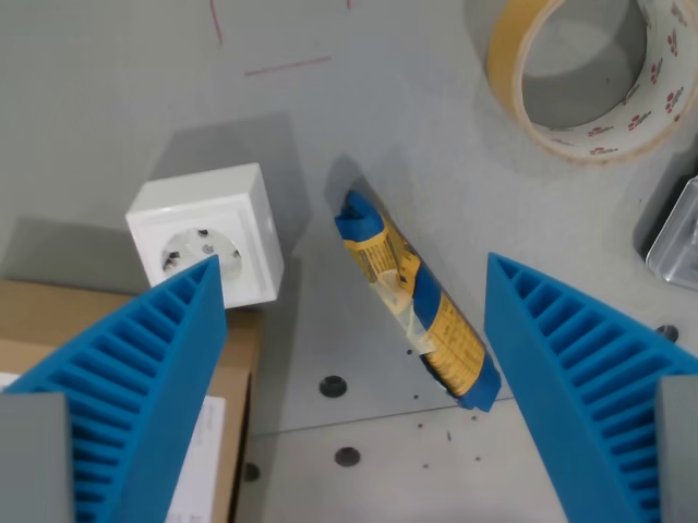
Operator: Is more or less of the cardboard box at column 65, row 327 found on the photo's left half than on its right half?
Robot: more
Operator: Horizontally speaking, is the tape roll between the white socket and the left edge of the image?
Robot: no
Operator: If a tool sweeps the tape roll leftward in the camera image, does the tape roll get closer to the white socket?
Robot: yes
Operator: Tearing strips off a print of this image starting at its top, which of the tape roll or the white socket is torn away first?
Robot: the tape roll
